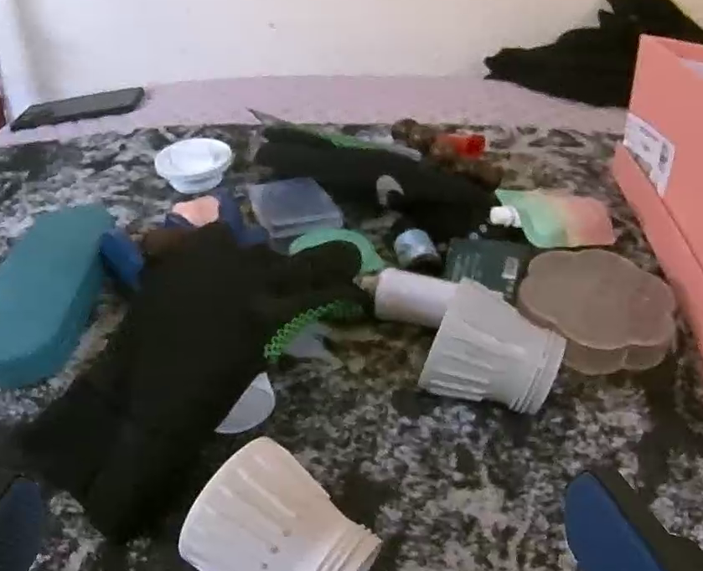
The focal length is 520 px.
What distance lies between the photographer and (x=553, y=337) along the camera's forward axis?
9.19 inches

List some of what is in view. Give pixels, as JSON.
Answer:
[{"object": "teal case", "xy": [37, 296]}, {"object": "clear flower-shaped box", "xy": [600, 310]}, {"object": "black phone", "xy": [78, 108]}, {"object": "white ribbed cup", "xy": [276, 530]}]

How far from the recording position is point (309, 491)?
177 millimetres

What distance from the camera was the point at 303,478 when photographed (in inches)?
7.08

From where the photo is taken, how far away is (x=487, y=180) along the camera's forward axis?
0.385 m

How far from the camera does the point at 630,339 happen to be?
0.842ft

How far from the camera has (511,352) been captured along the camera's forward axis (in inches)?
8.92

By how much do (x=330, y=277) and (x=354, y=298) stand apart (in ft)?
0.057

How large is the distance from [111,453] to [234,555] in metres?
0.086

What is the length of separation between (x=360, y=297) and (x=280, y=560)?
163 millimetres

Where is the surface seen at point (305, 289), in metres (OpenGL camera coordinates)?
(-0.024, -0.002, -0.280)

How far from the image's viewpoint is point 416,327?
0.295m

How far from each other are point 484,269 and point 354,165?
127 mm

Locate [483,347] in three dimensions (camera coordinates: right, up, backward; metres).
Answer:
(0.058, -0.027, -0.227)

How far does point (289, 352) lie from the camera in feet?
0.929
